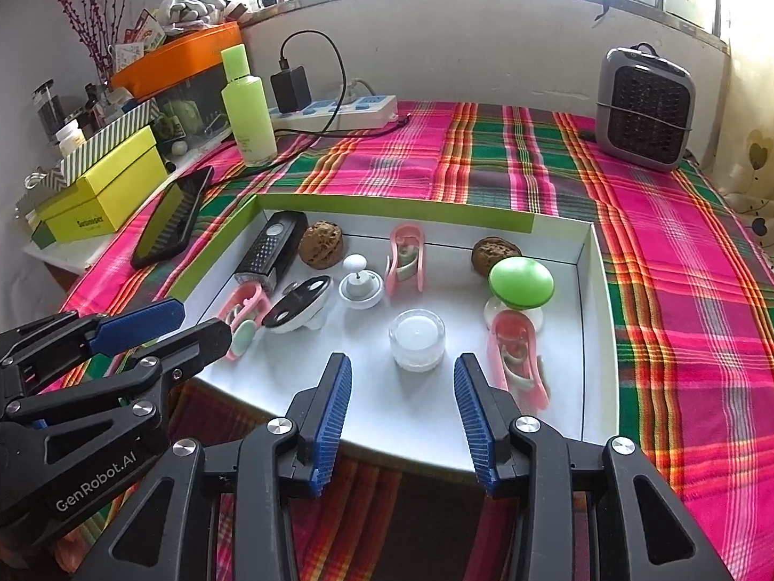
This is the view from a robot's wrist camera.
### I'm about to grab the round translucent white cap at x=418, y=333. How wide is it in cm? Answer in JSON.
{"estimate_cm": 2.6}

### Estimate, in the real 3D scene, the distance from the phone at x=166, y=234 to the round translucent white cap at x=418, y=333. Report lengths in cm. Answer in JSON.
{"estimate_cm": 27.4}

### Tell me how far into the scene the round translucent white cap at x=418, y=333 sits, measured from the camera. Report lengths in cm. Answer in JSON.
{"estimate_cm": 15.5}

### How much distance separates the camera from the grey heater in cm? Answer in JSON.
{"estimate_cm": 23.1}

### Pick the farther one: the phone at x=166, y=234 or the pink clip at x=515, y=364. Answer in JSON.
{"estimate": "phone"}

